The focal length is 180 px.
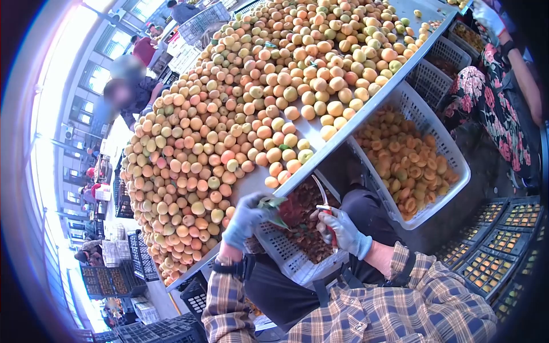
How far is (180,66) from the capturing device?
5.095ft

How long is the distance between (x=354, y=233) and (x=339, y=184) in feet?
1.92

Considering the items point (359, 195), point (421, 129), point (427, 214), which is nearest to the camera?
point (359, 195)

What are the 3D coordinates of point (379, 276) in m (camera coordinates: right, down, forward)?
(0.229, 0.268, 0.318)

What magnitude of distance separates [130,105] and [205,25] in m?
1.08

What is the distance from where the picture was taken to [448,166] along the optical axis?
47.6 centimetres

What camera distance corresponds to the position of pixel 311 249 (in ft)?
2.68

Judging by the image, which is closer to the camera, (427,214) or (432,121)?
(427,214)

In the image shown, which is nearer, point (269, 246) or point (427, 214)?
point (427, 214)

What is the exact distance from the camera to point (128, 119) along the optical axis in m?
1.03

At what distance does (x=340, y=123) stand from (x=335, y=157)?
38.5cm

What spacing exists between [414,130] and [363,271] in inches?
25.25

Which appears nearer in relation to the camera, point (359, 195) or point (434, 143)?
point (359, 195)

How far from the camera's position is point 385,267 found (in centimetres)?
29.3

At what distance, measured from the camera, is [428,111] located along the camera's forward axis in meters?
0.48

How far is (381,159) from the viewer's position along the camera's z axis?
576 millimetres

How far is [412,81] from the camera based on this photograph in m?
0.71

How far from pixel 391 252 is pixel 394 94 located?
69.4 cm

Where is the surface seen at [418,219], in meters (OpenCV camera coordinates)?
(0.454, 0.182, 0.446)

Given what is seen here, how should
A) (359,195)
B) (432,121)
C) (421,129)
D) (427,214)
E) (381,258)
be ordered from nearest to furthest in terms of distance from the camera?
(381,258)
(359,195)
(427,214)
(432,121)
(421,129)

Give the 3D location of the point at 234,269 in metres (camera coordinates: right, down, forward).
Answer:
(-0.112, 0.228, 0.328)

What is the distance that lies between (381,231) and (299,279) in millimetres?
435

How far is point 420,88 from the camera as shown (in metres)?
0.69
